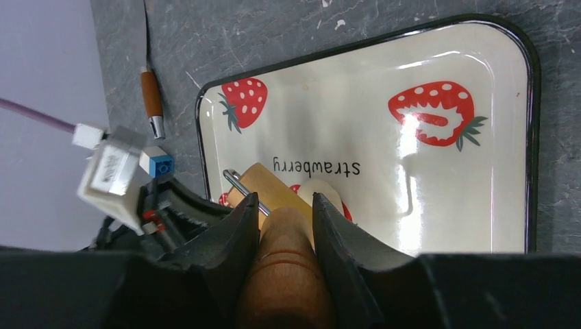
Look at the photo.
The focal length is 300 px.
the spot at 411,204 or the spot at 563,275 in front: The spot at 563,275.
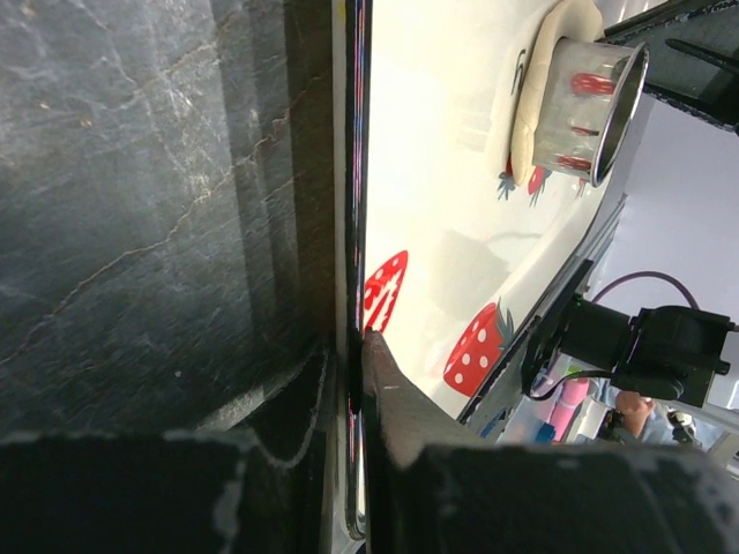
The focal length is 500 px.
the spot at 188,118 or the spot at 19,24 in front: The spot at 19,24.
